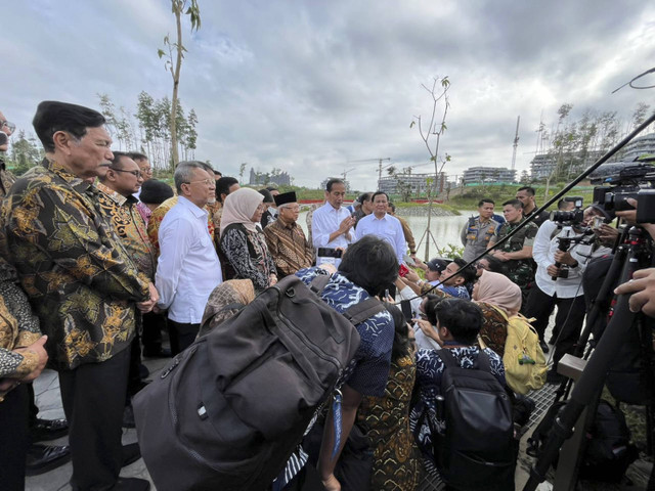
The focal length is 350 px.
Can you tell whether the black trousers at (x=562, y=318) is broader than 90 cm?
No
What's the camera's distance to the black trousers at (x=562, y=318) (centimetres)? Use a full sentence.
Measured from the camera, the black trousers at (x=562, y=318) is 277.7 cm away.
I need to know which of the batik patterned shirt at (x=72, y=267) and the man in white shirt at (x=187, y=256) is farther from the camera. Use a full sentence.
When the batik patterned shirt at (x=72, y=267) and the man in white shirt at (x=187, y=256) are compared by camera distance, the farther is the man in white shirt.
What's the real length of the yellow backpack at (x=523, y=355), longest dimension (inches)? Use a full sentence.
The longest measurement of the yellow backpack at (x=523, y=355) is around 15.9 in.
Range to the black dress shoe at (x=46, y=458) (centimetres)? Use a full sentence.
The black dress shoe at (x=46, y=458) has a depth from the camera of 167.6 cm.
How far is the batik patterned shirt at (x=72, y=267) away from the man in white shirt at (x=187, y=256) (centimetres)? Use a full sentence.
distance from the batik patterned shirt at (x=72, y=267) to the man in white shirt at (x=187, y=256) is roughly 63.4 cm
